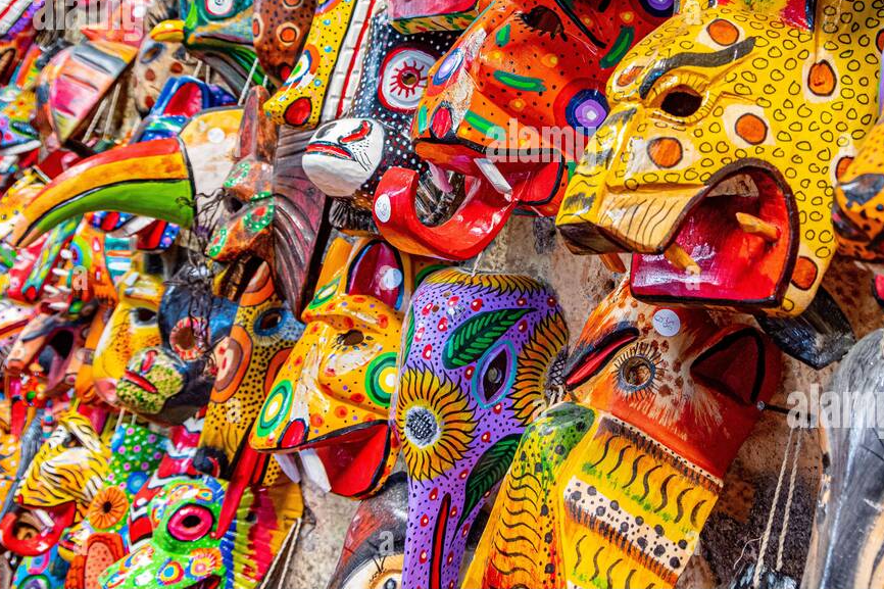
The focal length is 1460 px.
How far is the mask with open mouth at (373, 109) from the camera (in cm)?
142.2
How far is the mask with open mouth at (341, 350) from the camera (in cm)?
156.4
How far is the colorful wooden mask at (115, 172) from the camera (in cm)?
200.2
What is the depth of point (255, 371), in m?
1.835
